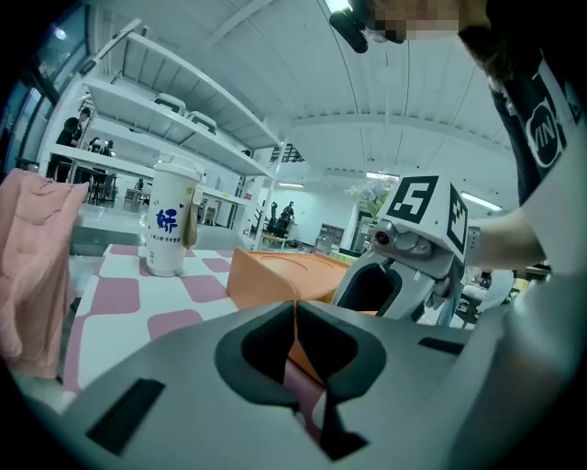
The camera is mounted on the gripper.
### Can you measure pixel (333, 230) to pixel (373, 234)? Answer in cm. Round it. Just the number.
467

### Pixel (373, 234) vs pixel (235, 111), which is nearer the lens?
pixel (373, 234)

### Find the distance between pixel (333, 230) and the camera. Answer in cm. Round it. Just the number.
465

